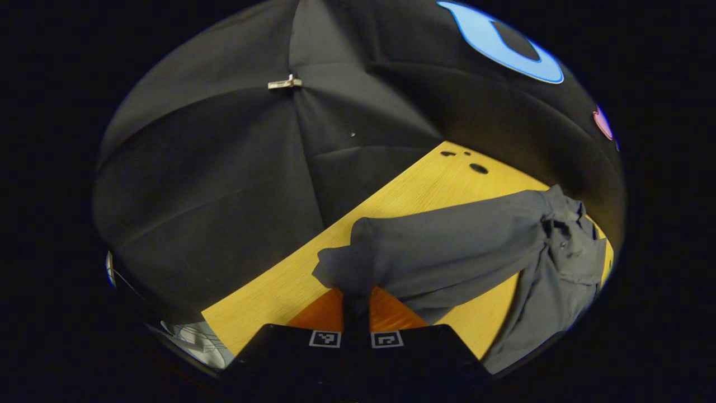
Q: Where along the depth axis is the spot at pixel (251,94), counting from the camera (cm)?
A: roughly 33.0 cm
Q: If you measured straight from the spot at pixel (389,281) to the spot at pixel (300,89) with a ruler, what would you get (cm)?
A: roughly 57.6 cm
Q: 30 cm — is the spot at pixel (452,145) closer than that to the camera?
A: no
